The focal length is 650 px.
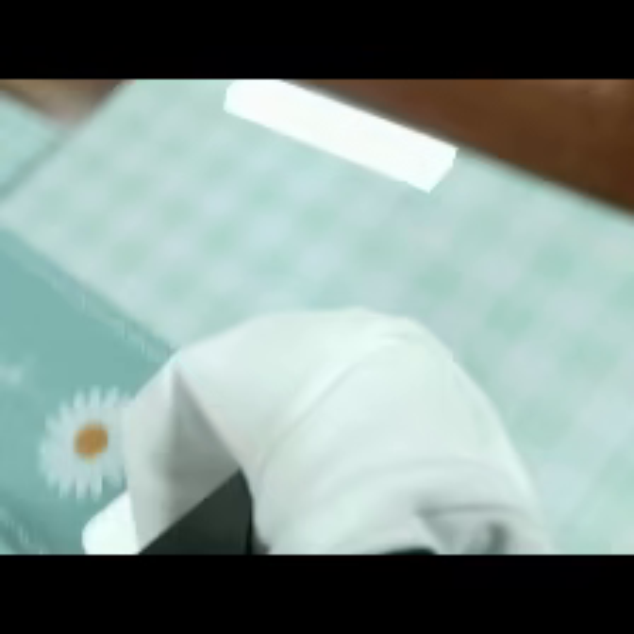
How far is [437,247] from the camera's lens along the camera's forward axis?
63.4 centimetres

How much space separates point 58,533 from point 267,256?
1.085ft

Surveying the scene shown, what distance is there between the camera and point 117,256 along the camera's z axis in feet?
2.340

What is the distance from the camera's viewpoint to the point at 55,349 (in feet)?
2.145

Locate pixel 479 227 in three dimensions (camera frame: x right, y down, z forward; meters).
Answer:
(0.199, -0.121, 0.631)

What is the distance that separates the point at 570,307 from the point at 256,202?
1.083ft

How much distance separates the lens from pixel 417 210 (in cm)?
65.4

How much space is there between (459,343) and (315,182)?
0.240 metres

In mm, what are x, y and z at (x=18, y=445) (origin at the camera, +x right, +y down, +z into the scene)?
(-243, 88, 615)

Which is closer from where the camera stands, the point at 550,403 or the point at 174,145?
the point at 550,403

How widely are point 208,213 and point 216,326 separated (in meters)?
0.143

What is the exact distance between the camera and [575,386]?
547 millimetres

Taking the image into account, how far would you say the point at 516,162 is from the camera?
2.168 ft

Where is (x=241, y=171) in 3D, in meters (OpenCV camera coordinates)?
(-0.037, -0.201, 0.719)

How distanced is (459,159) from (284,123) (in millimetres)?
203

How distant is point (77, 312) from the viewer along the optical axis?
66.7 cm

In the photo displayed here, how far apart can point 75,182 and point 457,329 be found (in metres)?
0.479

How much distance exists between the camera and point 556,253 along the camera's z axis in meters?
0.603

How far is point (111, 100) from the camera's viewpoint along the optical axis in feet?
2.637
